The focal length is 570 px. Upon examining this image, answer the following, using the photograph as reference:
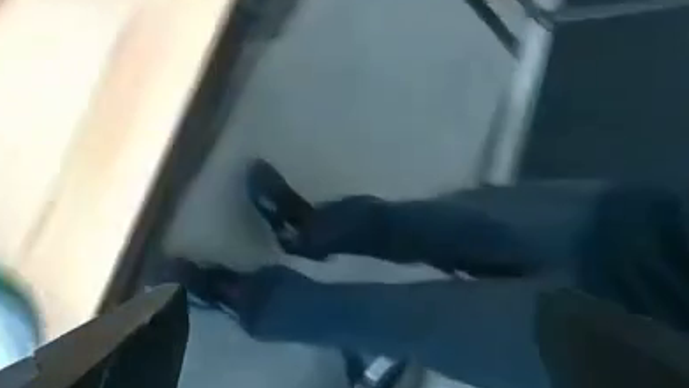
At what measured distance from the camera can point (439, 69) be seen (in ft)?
6.10

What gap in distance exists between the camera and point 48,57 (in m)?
0.28

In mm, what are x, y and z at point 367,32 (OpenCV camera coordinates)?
(62, -451, 1621)

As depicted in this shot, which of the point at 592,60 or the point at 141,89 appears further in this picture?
the point at 592,60

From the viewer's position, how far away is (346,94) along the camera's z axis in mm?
1581

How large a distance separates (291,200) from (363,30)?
0.55 meters

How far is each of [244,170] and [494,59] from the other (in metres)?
1.13

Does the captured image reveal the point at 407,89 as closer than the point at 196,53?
No

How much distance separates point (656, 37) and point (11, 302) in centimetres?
216.0

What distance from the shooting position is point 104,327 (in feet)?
0.27

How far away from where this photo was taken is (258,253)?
1419 mm

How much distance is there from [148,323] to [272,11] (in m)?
0.29

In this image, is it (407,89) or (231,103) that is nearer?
(231,103)

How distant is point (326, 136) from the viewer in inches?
60.60

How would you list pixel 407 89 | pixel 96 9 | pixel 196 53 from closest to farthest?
pixel 96 9 < pixel 196 53 < pixel 407 89

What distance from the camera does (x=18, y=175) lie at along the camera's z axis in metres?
0.28

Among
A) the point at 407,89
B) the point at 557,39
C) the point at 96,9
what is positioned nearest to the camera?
the point at 96,9

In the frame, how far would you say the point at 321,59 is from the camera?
1510 millimetres

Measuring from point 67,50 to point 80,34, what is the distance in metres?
0.01

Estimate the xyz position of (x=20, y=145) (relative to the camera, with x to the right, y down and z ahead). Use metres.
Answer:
(-0.162, -0.024, 0.277)

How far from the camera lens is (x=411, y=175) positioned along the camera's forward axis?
1.80 meters

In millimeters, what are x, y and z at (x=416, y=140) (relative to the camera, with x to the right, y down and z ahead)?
(223, -167, 1806)

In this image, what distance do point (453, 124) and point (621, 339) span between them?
189.5 cm
